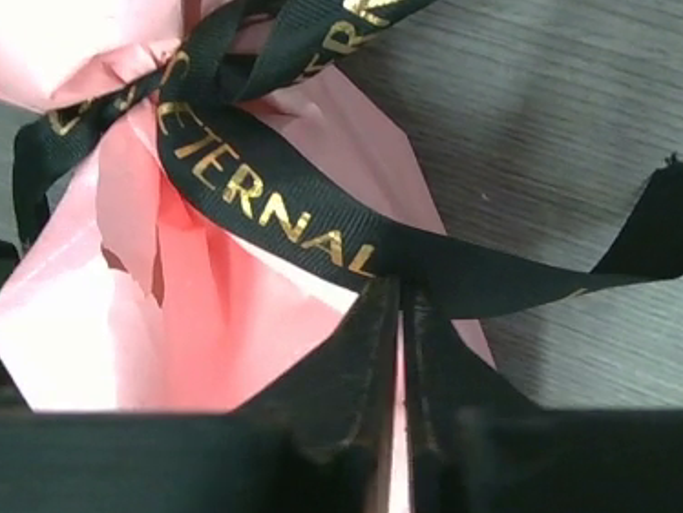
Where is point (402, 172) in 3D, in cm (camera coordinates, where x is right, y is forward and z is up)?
(1.6, 18.2, 2.2)

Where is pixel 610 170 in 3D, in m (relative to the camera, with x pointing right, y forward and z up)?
(0.074, 0.189, 0.023)

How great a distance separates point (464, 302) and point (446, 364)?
0.146 feet

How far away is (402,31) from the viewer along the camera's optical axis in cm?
19.7

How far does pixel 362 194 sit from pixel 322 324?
32 millimetres

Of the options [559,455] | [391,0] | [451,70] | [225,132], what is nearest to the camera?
[559,455]

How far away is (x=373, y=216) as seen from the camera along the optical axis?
13.8 centimetres

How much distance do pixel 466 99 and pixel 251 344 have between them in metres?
0.088

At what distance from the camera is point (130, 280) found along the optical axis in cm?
16.0

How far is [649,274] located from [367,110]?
0.087 metres

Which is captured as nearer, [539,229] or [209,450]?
[209,450]

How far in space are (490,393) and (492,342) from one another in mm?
131

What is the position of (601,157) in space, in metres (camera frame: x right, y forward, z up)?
(0.071, 0.188, 0.027)

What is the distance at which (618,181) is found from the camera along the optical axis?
18.9 cm

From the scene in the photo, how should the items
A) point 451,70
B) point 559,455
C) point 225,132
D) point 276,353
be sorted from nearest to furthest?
point 559,455 → point 225,132 → point 276,353 → point 451,70

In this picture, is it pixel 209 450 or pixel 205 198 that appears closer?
pixel 209 450

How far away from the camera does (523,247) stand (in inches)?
7.99

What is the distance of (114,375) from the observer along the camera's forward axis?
0.532ft

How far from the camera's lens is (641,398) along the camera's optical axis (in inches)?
8.01

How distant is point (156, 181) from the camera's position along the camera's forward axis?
0.167 metres

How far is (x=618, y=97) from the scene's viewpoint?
182 millimetres

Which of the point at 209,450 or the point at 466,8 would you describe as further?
the point at 466,8
